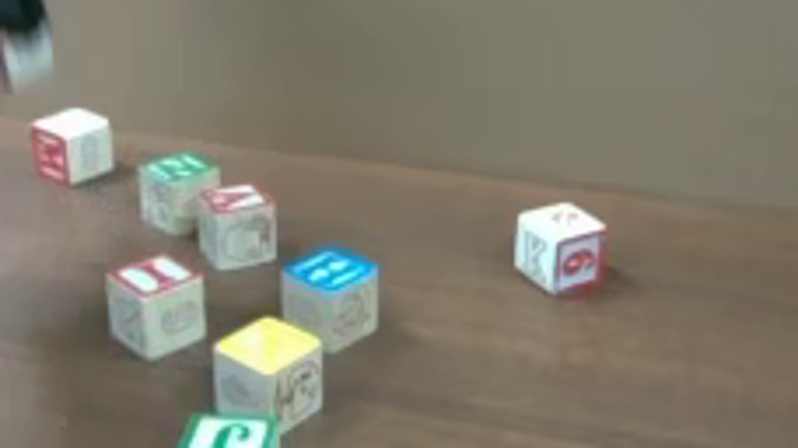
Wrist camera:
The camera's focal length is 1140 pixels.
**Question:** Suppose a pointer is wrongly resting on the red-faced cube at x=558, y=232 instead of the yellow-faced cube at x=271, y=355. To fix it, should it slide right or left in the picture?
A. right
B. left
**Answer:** B. left

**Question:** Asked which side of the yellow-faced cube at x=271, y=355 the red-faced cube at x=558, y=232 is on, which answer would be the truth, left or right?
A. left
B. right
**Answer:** B. right

